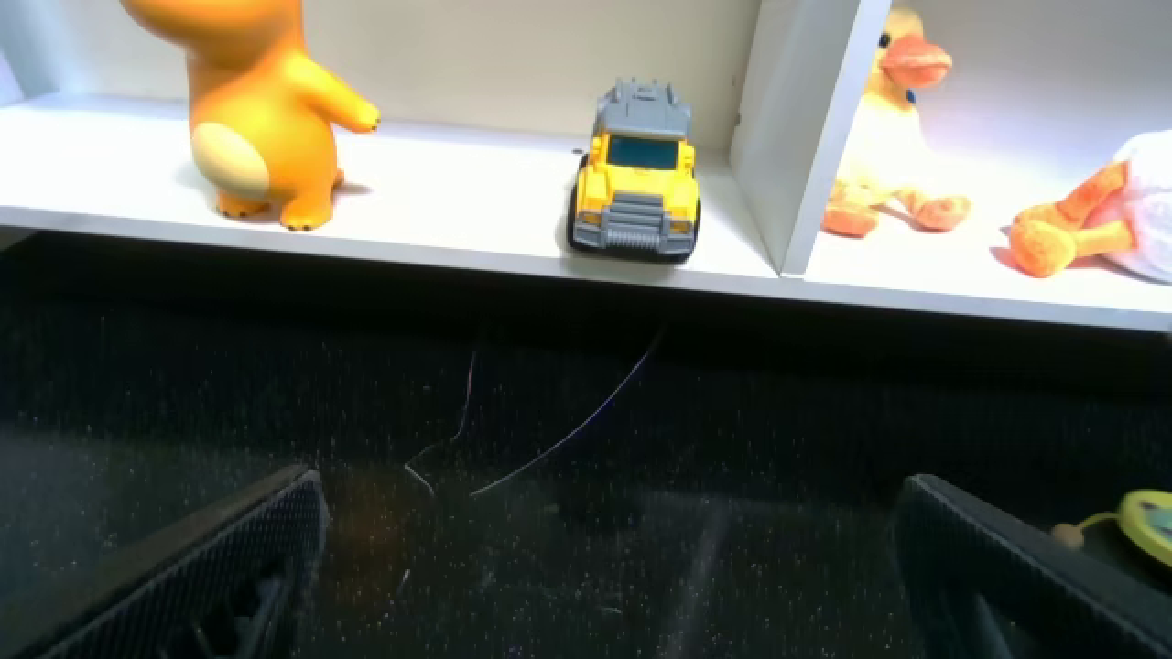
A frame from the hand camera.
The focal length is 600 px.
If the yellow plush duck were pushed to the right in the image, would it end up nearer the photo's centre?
No
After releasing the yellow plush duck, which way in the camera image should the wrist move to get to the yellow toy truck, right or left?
Left
